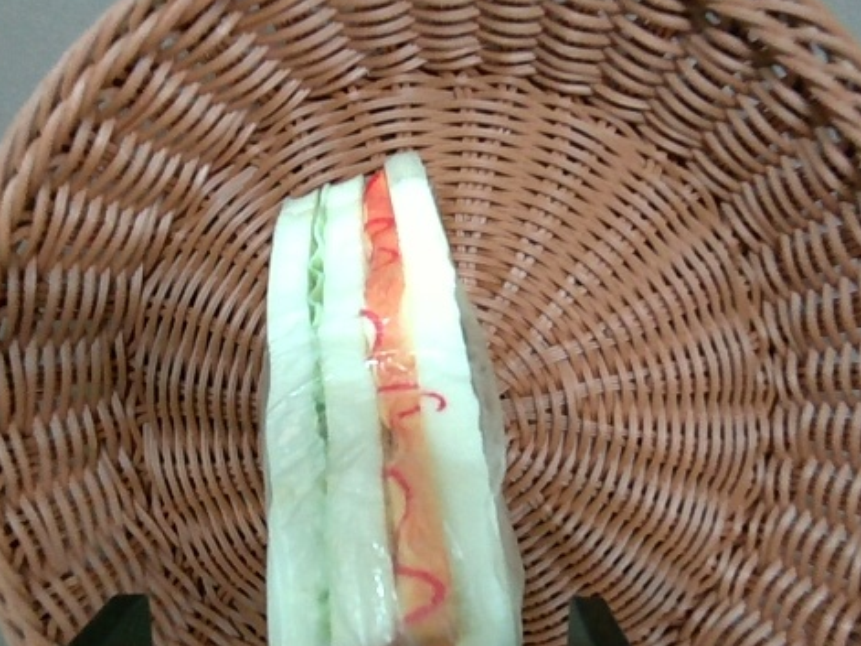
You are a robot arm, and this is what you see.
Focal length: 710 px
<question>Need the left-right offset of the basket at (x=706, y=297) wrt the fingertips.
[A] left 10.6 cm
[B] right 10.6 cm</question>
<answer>B</answer>
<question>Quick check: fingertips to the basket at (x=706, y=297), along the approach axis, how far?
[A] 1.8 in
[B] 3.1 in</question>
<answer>B</answer>
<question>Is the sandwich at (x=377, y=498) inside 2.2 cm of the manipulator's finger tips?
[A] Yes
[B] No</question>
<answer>B</answer>
